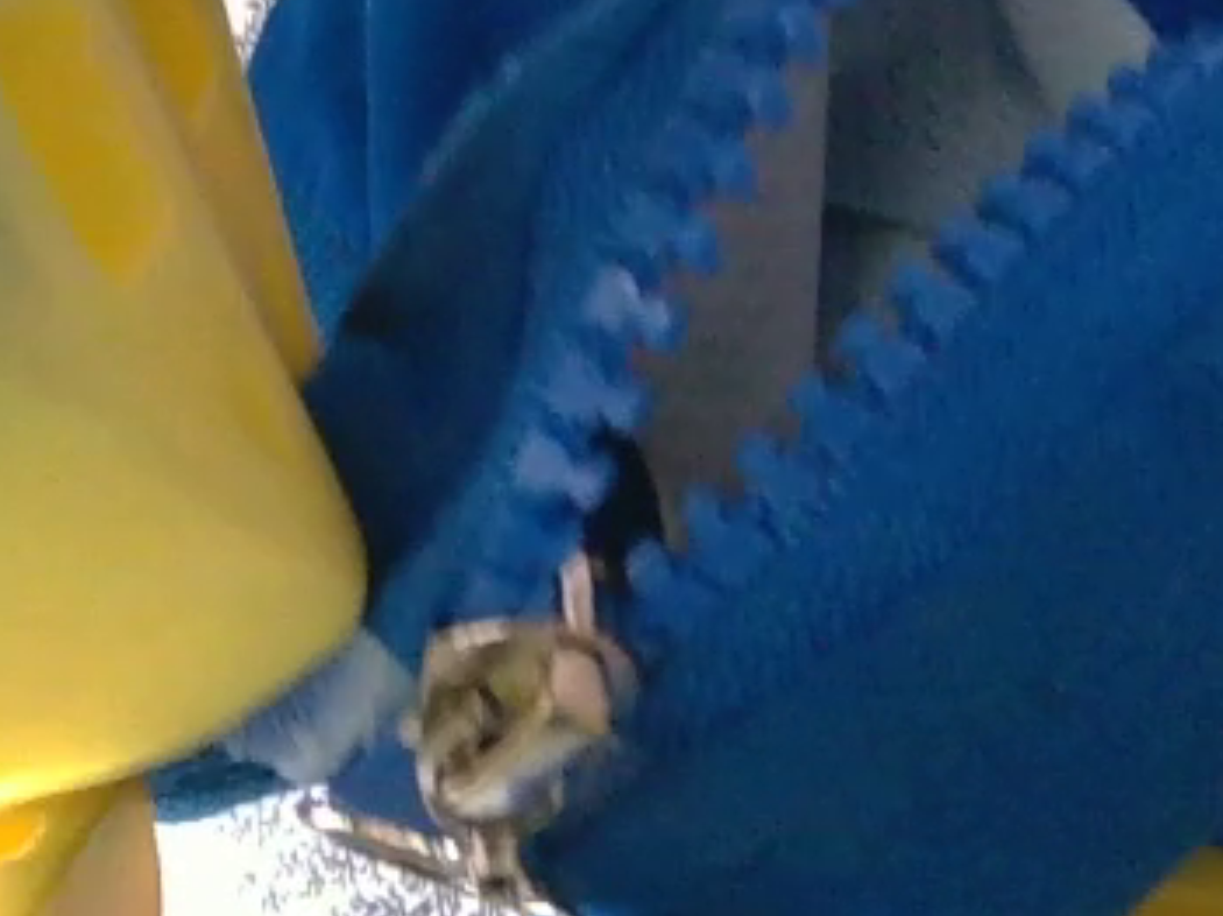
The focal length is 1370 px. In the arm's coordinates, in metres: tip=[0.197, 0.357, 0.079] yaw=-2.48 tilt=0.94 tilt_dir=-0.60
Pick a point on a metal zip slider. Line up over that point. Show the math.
Metal zip slider: at (511, 711)
Spot straight below the gripper: (492, 833)
Gap right in the image ≈ 0.015 m
Gap up in the image ≈ 0.002 m
Image right, in the arm's axes = (cos(yaw), sin(yaw)) = (cos(-2.48), sin(-2.48)) = (-0.789, -0.614)
Image up, in the arm's axes = (-sin(yaw), cos(yaw)) = (0.614, -0.789)
Move = gap right · image right + gap up · image up = 0.015 · (-0.789, -0.614) + 0.002 · (0.614, -0.789) = (-0.011, -0.011) m
Target = tip + move = (0.197, 0.357) + (-0.011, -0.011) = (0.186, 0.346) m
Length of the move = √((-0.011)² + (-0.011)²) = 0.016 m
Already lined up (within 0.02 m)? 0.016 < 0.02, so yes
